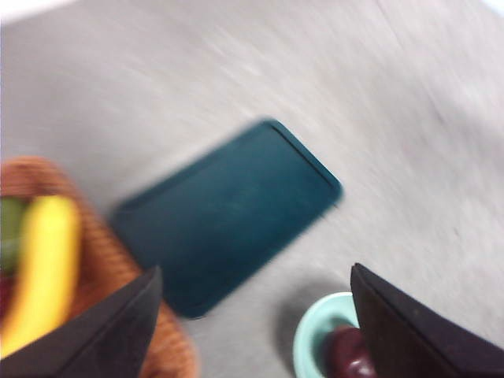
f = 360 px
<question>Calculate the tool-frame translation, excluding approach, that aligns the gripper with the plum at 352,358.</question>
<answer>right: 8.8cm / down: 19.6cm</answer>
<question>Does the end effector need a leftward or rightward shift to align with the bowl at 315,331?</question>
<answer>right</answer>
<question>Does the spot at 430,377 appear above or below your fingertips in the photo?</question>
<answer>below</answer>
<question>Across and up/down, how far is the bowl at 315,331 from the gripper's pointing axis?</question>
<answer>right: 6.2cm / down: 21.4cm</answer>
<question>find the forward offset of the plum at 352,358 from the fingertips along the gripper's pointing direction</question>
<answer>15.6cm</answer>
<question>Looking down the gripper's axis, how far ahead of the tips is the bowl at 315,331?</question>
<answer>21.1cm</answer>
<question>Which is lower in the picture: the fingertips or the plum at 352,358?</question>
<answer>the plum at 352,358</answer>
